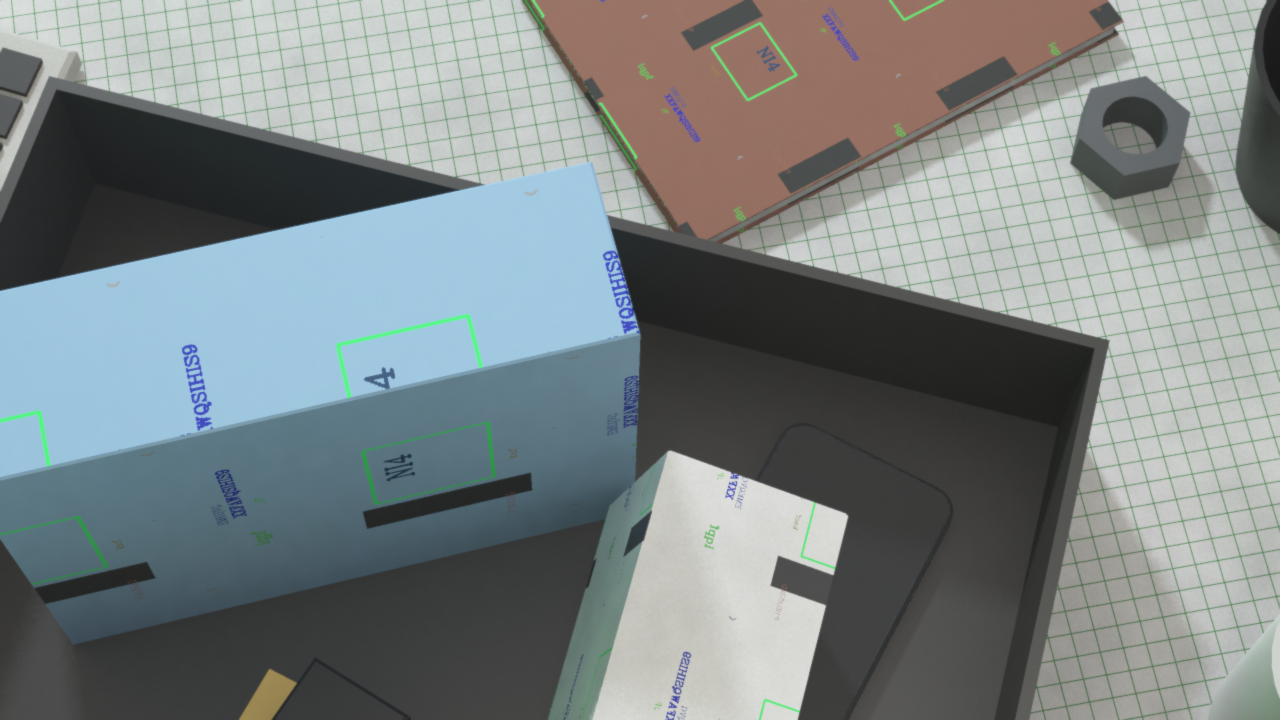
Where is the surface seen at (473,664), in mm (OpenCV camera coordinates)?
(-58, 106, 851)

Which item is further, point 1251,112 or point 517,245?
point 1251,112

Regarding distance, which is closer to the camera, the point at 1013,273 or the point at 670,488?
the point at 670,488

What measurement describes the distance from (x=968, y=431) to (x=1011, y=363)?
46 mm

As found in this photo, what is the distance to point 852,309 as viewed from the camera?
0.846 meters

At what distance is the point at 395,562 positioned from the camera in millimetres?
858

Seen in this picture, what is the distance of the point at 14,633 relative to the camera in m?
0.853

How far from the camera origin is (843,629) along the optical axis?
85.0 cm

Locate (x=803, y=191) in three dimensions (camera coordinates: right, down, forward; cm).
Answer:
(6.2, -6.4, 92.4)

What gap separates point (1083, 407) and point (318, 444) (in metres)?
0.256

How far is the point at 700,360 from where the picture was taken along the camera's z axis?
89.8 centimetres

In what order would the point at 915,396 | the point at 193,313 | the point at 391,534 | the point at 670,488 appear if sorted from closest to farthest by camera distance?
the point at 193,313 < the point at 670,488 < the point at 391,534 < the point at 915,396

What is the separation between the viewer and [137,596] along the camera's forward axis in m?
0.824

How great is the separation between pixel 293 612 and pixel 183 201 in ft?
0.547

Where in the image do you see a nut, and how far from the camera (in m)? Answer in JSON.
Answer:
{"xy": [1140, 112], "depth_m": 0.934}

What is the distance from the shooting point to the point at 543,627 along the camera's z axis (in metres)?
0.857

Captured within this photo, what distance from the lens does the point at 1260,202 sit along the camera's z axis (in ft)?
3.004

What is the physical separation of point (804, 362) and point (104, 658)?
272 mm
